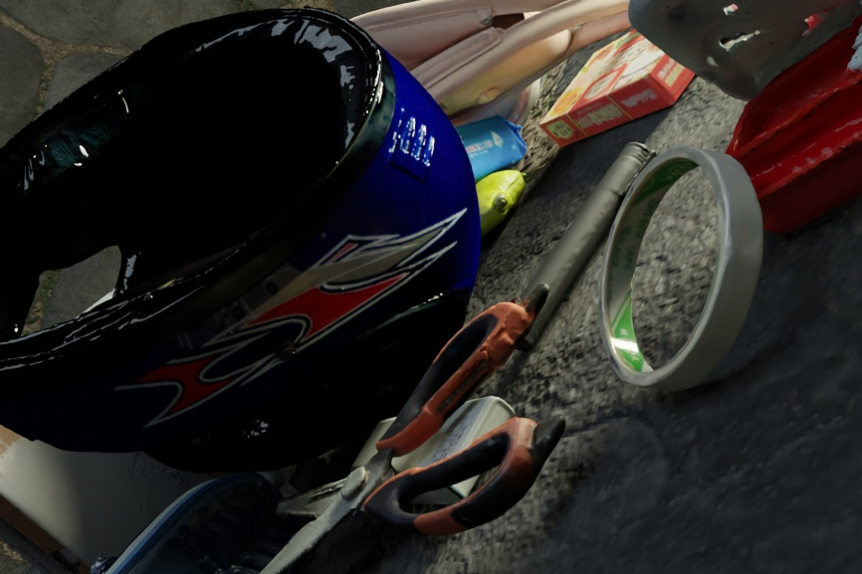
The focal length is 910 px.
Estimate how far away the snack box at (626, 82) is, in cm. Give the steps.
Opposite edges: (558, 145), (656, 47)
Actual size ≈ 9.2 cm
Size in pixels = √((656 - 558)² + (145 - 47)²) = 139 px
Depth = focal length · actual size / size in pixels = 910 · 9.2 / 139 = 60.2 cm
